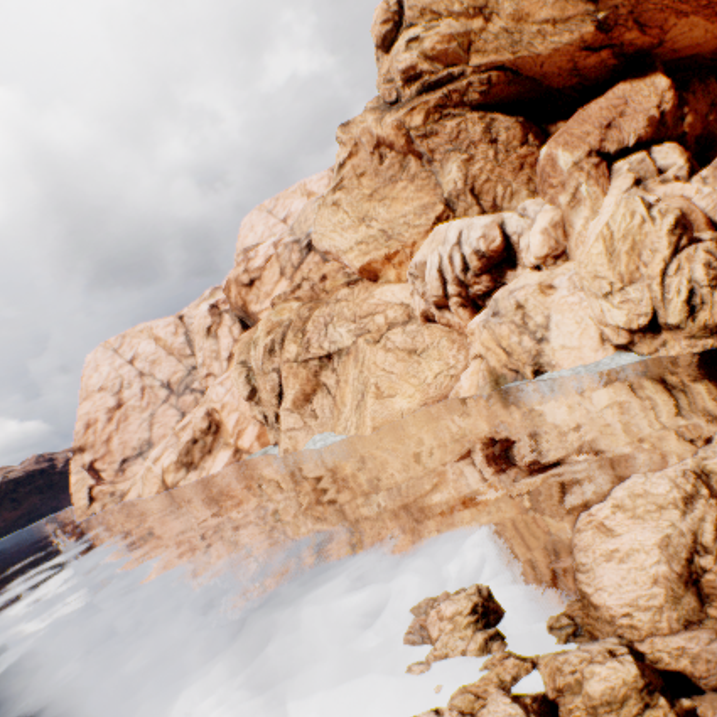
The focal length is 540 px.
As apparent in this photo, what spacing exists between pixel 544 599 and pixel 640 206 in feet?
74.4

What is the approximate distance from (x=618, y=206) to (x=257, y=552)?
24948 millimetres

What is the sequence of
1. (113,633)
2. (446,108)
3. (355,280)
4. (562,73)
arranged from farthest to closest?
1. (355,280)
2. (446,108)
3. (562,73)
4. (113,633)

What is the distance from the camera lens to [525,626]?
36.6 feet

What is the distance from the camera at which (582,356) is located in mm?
34540

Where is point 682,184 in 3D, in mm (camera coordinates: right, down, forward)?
(19599, -10283, 33948)

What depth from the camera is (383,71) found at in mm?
50565

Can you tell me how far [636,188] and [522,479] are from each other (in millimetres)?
23528

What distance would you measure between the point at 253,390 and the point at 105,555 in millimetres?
24040

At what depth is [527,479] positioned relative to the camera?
19.4 meters

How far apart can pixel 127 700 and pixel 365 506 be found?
12.3 meters

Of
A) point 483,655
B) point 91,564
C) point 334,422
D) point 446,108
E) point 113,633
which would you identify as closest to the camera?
point 483,655

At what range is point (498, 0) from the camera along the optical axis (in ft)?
132

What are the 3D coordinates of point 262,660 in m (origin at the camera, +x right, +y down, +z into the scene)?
(-2.71, 8.54, 14.41)

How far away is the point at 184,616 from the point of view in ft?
67.1

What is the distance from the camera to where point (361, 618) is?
1445 centimetres

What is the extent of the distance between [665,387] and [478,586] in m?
16.0

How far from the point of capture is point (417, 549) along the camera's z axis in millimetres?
17422

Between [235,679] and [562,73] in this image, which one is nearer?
[235,679]

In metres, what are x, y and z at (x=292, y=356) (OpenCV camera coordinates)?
(-6.93, 0.14, 56.94)

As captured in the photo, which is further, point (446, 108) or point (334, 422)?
point (334, 422)

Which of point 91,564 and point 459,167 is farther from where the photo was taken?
point 459,167

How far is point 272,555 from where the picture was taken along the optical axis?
23.5 metres
